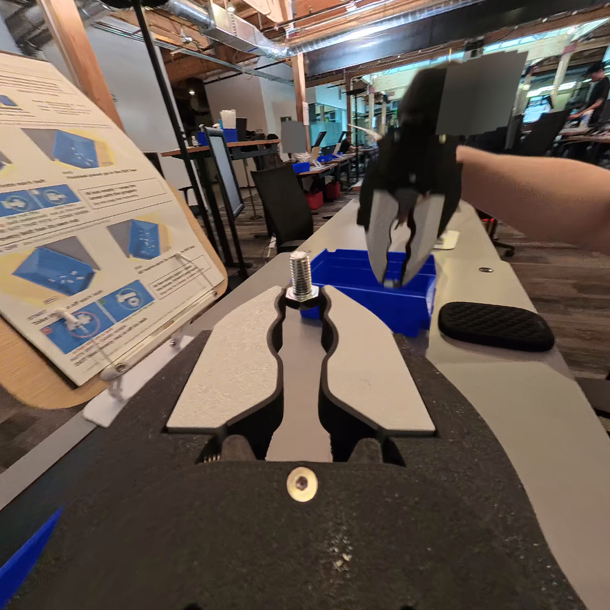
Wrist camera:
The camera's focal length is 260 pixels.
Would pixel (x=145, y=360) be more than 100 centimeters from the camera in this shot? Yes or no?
no
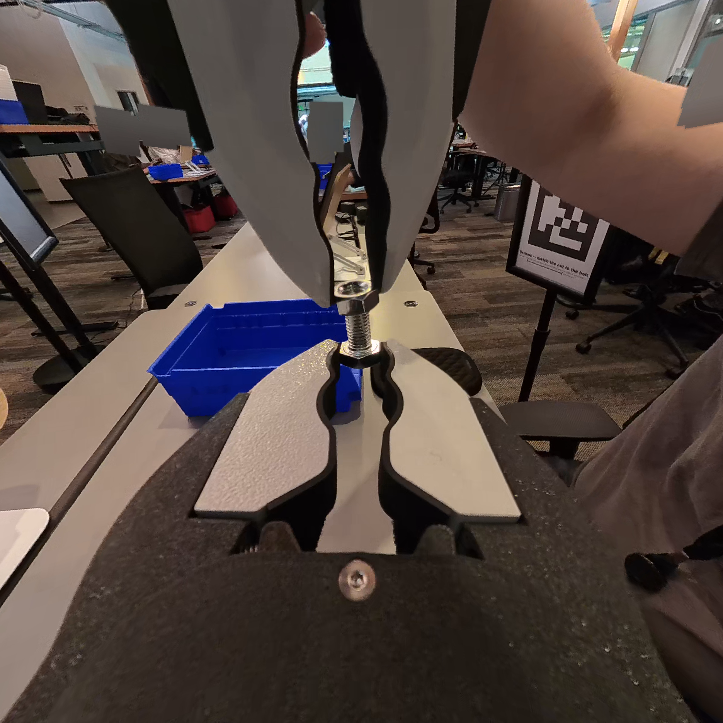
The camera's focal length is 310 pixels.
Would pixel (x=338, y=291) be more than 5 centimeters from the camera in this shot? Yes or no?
yes
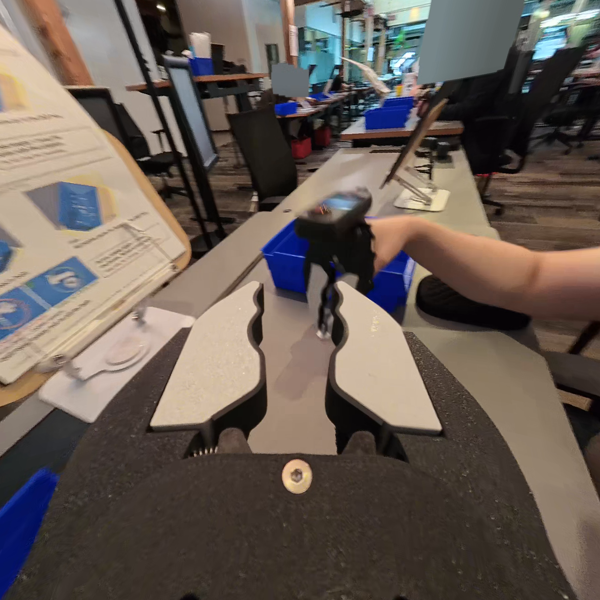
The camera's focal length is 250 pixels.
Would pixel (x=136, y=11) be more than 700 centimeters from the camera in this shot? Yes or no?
no
